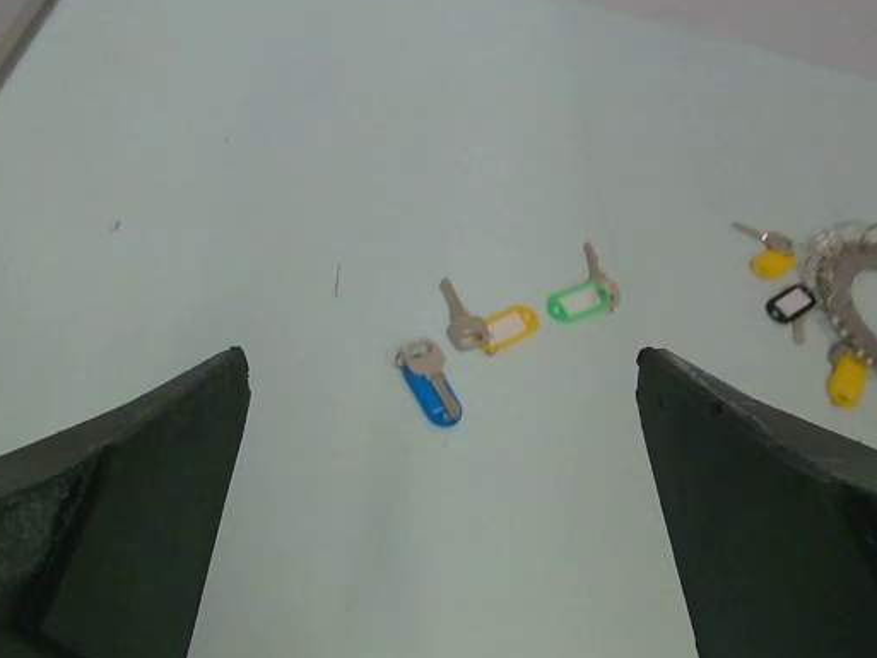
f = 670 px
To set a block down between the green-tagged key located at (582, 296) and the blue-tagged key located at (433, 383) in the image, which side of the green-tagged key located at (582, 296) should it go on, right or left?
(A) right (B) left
B
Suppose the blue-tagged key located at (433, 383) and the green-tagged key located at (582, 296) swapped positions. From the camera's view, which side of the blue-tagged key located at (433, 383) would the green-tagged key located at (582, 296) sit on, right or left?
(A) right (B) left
B
